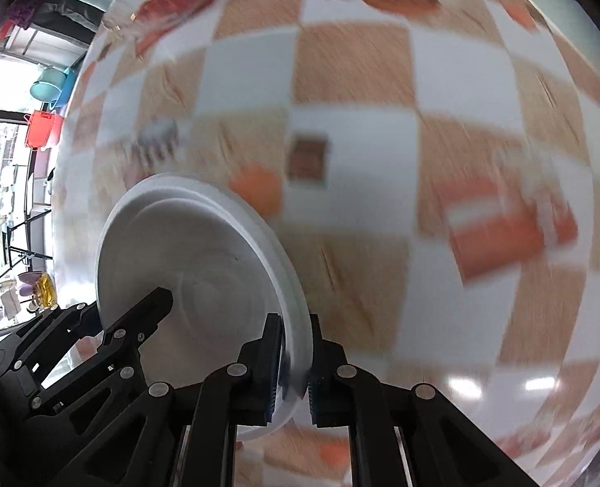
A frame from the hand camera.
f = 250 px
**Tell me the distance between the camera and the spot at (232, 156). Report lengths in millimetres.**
It's 127 millimeters away.

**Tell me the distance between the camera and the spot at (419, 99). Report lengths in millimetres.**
It's 100 millimeters away.

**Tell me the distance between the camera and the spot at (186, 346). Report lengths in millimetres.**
It's 140 millimeters away.

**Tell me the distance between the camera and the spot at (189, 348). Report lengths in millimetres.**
It's 140 millimeters away.

